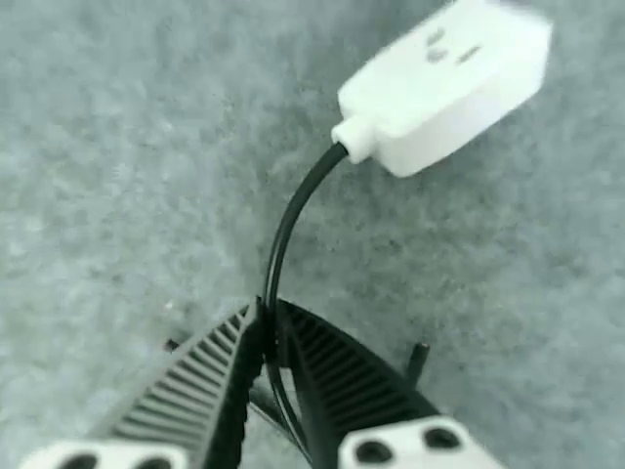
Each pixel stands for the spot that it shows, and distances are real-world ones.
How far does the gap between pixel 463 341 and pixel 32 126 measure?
0.506ft

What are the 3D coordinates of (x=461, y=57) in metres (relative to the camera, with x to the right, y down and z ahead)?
(0.039, -0.042, 0.110)

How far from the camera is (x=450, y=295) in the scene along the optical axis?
0.475 feet

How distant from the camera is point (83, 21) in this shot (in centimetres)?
13.8

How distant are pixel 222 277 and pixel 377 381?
6.9 cm

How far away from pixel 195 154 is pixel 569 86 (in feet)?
0.39

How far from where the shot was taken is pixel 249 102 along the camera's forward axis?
141mm

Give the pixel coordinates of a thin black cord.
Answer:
[292, 210]

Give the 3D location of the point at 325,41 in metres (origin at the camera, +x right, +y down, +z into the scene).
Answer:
(0.007, -0.059, 0.139)

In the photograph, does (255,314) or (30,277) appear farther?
(30,277)

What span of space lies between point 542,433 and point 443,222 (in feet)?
0.26

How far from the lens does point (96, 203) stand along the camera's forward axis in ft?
0.47

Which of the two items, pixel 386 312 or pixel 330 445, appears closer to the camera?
pixel 330 445

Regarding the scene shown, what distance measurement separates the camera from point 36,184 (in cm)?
14.2

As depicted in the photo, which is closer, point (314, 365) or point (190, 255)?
point (314, 365)

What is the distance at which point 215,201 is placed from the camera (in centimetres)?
14.3

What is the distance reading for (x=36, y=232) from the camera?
0.469ft

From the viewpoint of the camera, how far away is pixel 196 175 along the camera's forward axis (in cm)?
14.2
